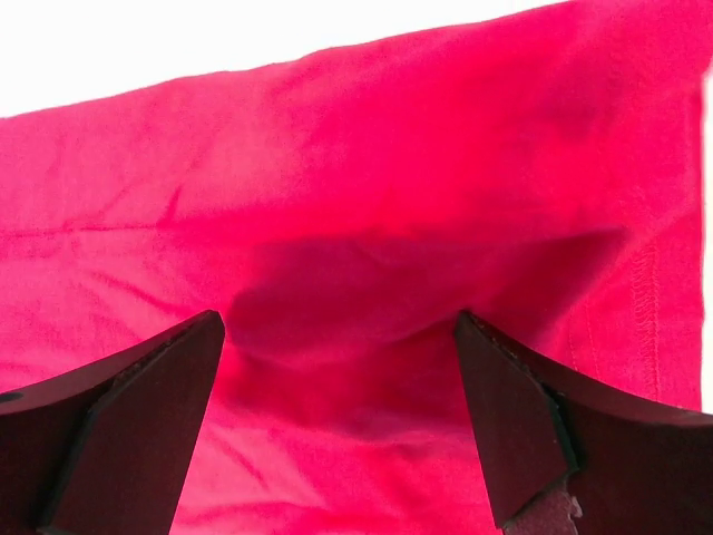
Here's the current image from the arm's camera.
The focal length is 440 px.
Compute the depth of point (323, 184) in camera coordinates. Measure in centimeters.

13.1

How far is it from point (8, 162) over to point (115, 371)? Measure in centimeters.

10.4

Estimate the true distance between point (57, 28) and point (323, 184). Measure in centimeters.

9.2

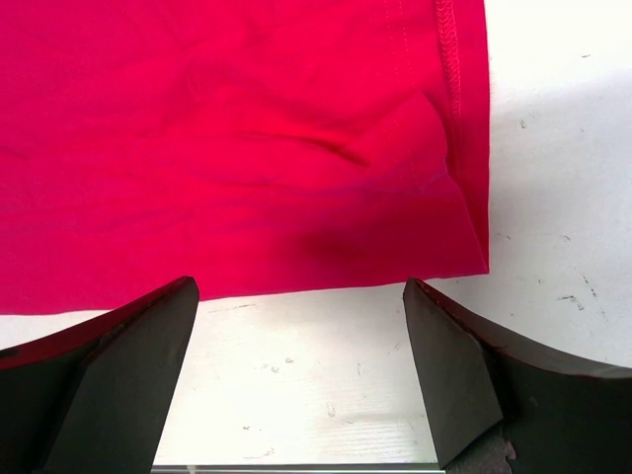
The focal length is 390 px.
Compute the depth of point (551, 248) in camera coordinates. Measure in centimeters.

20.7

How far is it from point (601, 275) over to point (43, 255)? Measure in centimeters.

35.9

Estimate the true distance between point (551, 248) and point (187, 366). Measure in centimeters.

26.5

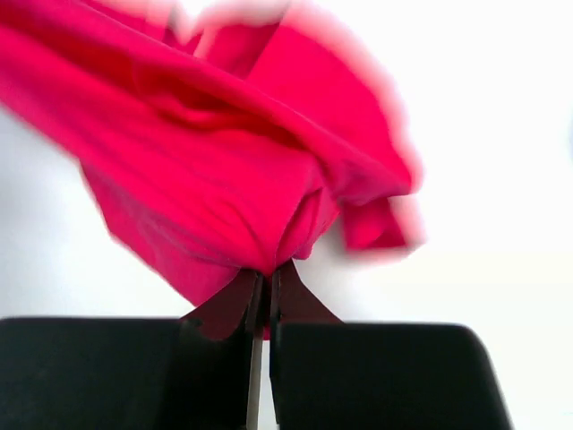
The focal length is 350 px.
Compute the depth of point (285, 348) in camera coordinates. Measure in centimeters.

3.3

How far is it from point (397, 250) over to point (488, 288)? Measure in centimeters.

10.3

Estimate the true distance between point (285, 348) and point (374, 282). Measure in centimeters.

35.9

